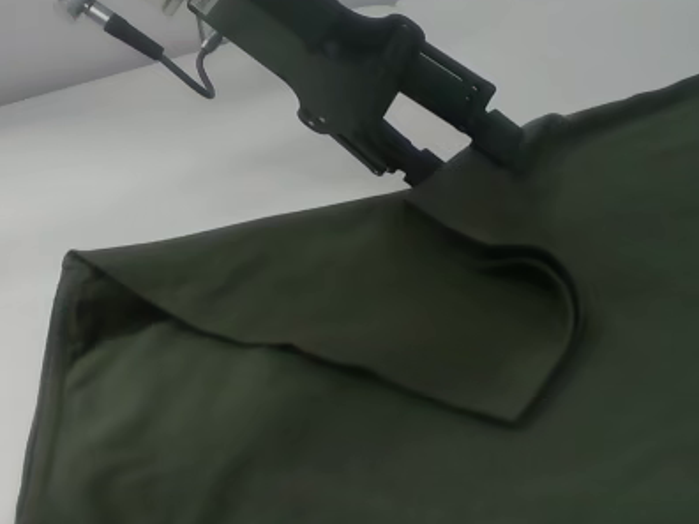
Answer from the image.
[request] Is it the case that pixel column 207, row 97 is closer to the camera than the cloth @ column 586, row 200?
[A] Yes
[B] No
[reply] B
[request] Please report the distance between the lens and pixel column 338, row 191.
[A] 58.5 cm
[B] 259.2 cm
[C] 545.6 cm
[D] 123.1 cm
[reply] A
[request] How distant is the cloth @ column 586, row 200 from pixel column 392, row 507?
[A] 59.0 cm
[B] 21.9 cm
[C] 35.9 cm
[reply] B
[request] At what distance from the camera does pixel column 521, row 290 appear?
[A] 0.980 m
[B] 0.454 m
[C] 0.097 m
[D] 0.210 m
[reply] B
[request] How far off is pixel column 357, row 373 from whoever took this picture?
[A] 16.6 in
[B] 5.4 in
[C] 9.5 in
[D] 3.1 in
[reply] A
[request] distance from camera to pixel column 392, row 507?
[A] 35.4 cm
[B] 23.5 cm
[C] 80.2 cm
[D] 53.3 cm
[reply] A
